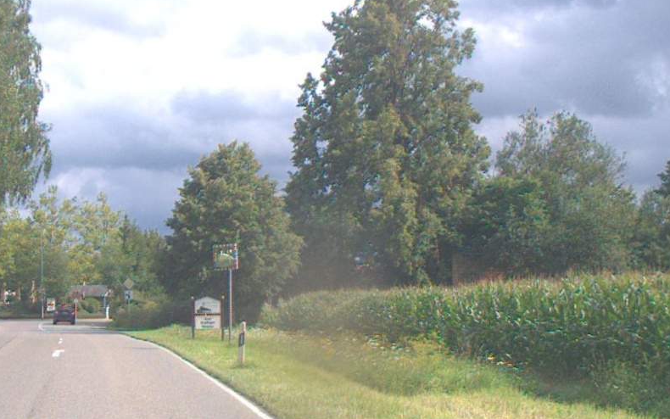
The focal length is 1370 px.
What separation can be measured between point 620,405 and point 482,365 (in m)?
6.43

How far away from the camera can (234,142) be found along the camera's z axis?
262 ft

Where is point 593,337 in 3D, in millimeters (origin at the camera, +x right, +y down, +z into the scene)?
(4557, 2171, 24959)

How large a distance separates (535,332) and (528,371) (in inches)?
91.7

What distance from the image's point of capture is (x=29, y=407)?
18044 mm

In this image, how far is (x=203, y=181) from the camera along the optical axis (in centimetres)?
7781

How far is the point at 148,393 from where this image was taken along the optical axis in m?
21.0

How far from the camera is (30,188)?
5781cm

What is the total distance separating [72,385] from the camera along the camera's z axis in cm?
2293

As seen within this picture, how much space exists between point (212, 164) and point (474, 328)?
1853 inches

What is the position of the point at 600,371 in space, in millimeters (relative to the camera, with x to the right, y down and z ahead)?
(4934, 2906, 26356)

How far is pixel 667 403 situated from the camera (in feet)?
65.5

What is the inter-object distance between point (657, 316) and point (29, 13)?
48.3m

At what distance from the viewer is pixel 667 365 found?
22.8 m

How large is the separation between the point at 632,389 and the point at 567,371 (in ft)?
21.4

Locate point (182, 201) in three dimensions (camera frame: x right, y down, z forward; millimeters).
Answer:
(-8649, -452, 77716)

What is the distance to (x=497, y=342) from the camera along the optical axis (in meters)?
31.0

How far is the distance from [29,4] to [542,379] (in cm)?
4503
